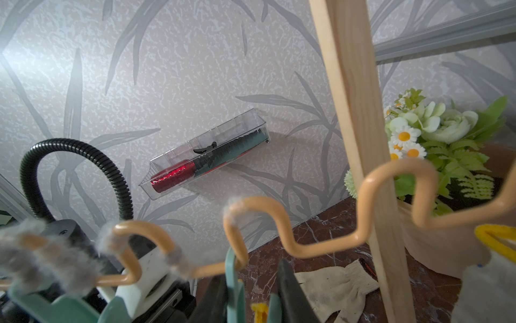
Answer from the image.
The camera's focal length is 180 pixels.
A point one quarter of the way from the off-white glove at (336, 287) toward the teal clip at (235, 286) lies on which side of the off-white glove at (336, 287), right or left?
Left.
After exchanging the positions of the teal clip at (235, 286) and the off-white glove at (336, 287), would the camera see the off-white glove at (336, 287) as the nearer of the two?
Yes.
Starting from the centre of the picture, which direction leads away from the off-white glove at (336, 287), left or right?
Left.
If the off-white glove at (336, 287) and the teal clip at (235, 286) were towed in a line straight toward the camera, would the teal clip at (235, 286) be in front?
Yes.
